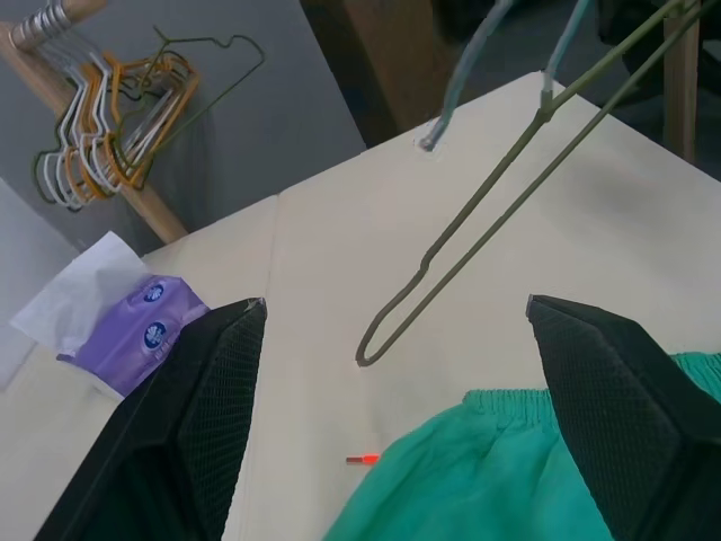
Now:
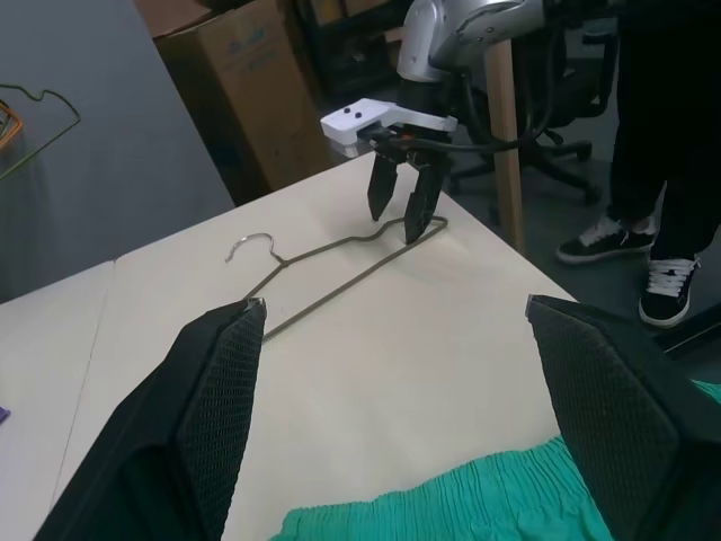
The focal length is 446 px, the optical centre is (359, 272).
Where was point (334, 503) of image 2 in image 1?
[506, 392]
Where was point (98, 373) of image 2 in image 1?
[278, 287]
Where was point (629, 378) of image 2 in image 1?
on the gripper
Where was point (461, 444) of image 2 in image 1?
hidden
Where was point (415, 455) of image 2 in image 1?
hidden
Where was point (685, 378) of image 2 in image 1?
on the gripper
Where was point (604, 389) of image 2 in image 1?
on the gripper
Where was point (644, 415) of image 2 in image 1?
on the gripper
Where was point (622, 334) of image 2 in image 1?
on the gripper
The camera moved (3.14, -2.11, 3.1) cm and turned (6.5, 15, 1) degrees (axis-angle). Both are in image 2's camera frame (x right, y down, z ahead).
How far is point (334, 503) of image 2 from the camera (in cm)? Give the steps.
Same point in image 1: (506, 392)
Lens distortion: small
Corrected for the turn = (506, 392) rotated by (-6.5, -15, -1) degrees = (390, 439)
Disparity in y = 439 - 503 = -64 px
Pixels from centre = 439 - 272 = 167 px
Depth = (focal length * move down - pixels from centre * move ahead) / disparity = (446 * (-2.11) - 167 * 3.1) / (-64) = (-941.06 - 517.7) / (-64) = -1458.76 / (-64) = 22.8 cm
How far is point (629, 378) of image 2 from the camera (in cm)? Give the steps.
Same point in image 1: it moves with the camera, so can't triangulate
Estimated depth ~ 6.7 cm
